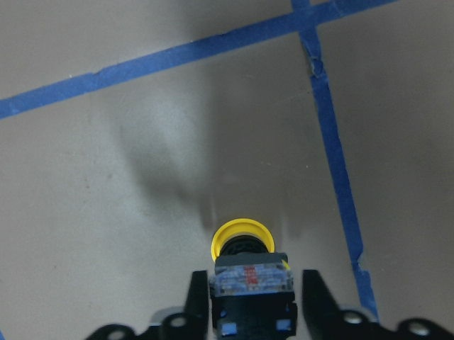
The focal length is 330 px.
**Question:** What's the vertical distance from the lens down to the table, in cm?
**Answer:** 19.2

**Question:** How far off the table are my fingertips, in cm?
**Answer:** 4.8

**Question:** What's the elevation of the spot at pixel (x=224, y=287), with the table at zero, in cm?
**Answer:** 6.6

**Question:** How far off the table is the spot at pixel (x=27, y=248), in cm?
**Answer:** 0.0

